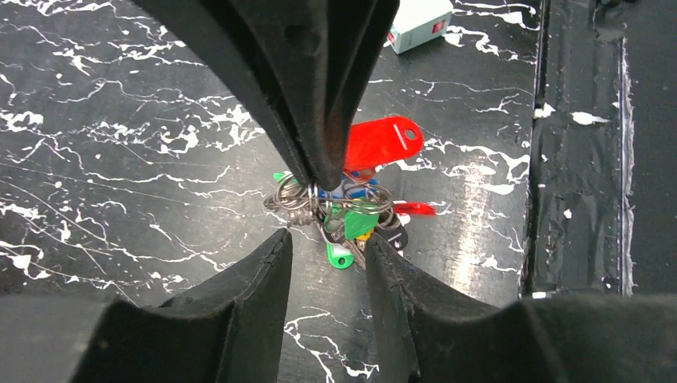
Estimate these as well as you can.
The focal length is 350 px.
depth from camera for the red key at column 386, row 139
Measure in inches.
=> Approx. 6.0 inches.
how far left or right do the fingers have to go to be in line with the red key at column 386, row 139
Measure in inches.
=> Right 1.0 inches.
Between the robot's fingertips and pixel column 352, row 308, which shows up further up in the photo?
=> The robot's fingertips.
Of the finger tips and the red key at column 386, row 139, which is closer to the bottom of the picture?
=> The finger tips.
